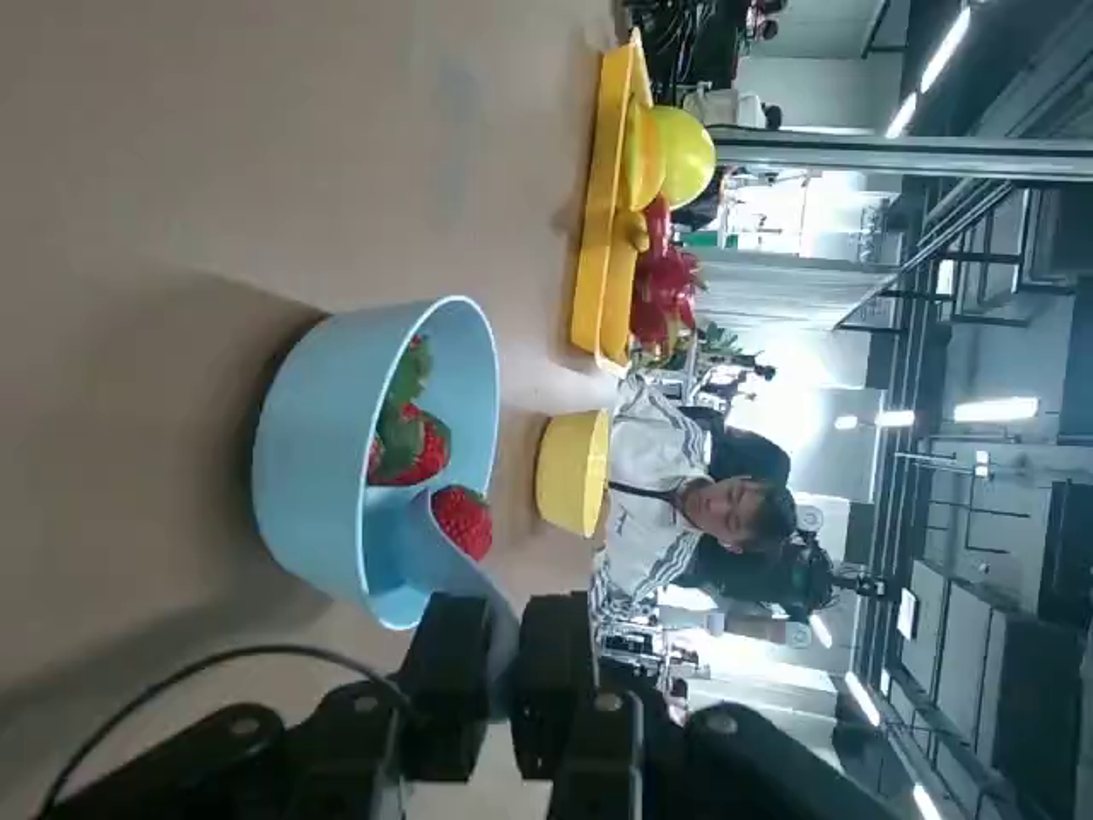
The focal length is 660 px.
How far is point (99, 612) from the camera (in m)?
0.162
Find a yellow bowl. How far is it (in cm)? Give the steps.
Pixel: (571, 474)
Edges: (567, 530), (575, 415)
Span in the image = sqrt((575 - 567)^2 + (530 - 415)^2) = 115 px
Actual span ≈ 10.1 cm
Distance from the camera = focal length * actual span / span in the image = 660 * 10.1 / 115 = 58.0 cm
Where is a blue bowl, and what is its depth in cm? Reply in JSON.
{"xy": [332, 528], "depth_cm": 18.7}
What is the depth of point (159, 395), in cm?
17.2
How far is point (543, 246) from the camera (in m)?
0.522
